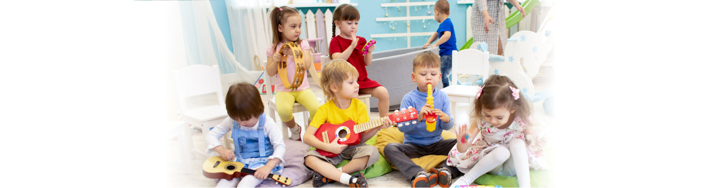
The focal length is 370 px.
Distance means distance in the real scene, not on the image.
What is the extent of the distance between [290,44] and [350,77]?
38cm

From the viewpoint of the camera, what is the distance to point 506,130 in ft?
4.47

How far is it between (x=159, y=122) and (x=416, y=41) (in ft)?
10.2

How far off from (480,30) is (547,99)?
1054 millimetres

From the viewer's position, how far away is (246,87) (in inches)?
54.9

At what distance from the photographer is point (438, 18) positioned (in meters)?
2.91

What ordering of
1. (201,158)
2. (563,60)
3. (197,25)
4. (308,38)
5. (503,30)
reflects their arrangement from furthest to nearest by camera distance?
(308,38) > (503,30) > (197,25) > (201,158) > (563,60)

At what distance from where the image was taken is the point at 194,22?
101 inches

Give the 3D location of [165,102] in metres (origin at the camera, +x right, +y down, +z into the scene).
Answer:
(-0.96, 0.04, 1.81)

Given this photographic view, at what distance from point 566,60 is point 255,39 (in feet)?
9.32

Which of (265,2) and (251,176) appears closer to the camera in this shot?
(251,176)

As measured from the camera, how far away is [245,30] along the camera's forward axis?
10.9 ft

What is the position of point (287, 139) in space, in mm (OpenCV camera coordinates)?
(-361, 226, 1823)

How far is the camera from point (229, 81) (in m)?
3.20

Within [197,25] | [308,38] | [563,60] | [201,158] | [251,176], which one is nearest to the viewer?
[563,60]

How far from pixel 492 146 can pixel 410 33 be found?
2.78 metres

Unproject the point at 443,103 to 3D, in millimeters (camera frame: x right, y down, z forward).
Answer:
(355, 40, 1581)

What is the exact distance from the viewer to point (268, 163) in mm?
1452

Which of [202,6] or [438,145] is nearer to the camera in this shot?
[438,145]

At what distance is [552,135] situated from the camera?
1.42m

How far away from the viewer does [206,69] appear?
1.86 metres

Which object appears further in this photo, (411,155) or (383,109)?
(383,109)

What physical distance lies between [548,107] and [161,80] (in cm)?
218
